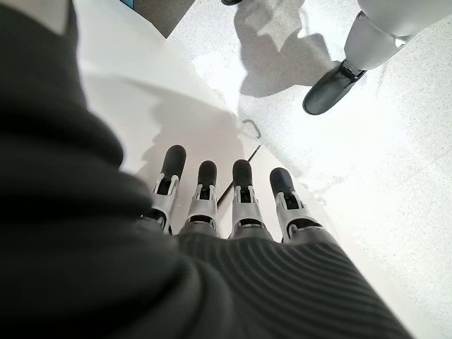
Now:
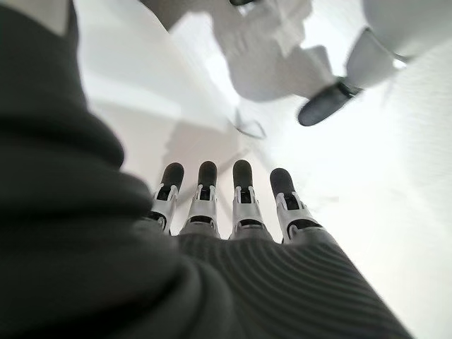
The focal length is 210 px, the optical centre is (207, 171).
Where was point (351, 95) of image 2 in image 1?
[355, 78]
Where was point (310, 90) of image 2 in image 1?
[312, 78]
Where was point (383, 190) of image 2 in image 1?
[396, 168]
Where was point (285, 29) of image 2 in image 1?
[280, 21]
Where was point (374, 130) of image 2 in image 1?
[381, 109]
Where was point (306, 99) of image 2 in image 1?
[310, 88]
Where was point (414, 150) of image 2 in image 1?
[423, 124]
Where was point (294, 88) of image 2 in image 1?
[296, 78]
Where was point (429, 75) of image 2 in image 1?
[429, 48]
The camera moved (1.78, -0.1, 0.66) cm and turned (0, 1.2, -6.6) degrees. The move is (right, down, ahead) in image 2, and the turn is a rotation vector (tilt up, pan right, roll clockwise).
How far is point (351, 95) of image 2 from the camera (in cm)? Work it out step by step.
Same point in image 1: (355, 78)
Lens distortion: small
Without the rotation = (355, 78) rotated by (0, -1.2, 6.6) degrees = (358, 96)
Disparity in x = 358 - 351 = 7 px, too small to triangulate
Depth ≈ 42.7 cm
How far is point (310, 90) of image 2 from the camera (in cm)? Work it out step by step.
Same point in image 1: (312, 78)
Lens distortion: small
Without the rotation = (312, 78) rotated by (0, -1.2, 6.6) degrees = (316, 91)
Disparity in x = 316 - 310 = 6 px, too small to triangulate
Depth ≈ 48.7 cm
